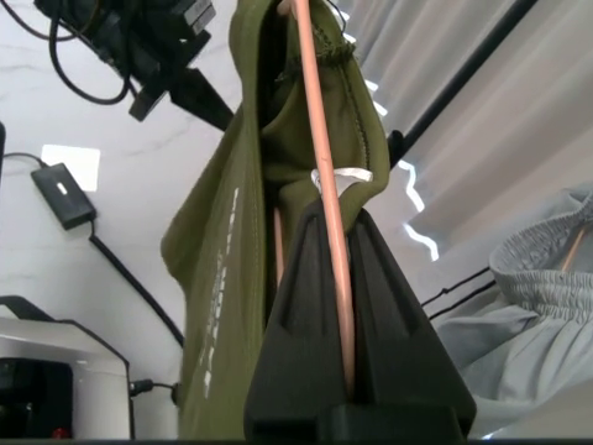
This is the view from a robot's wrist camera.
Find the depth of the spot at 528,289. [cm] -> 37.5 cm.
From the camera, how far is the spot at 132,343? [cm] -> 108.6 cm.
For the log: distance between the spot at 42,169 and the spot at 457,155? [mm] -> 1389 mm.
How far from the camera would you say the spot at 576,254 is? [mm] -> 461 mm.
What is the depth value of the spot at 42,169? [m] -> 1.199 m.
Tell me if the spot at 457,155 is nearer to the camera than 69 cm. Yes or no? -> No.
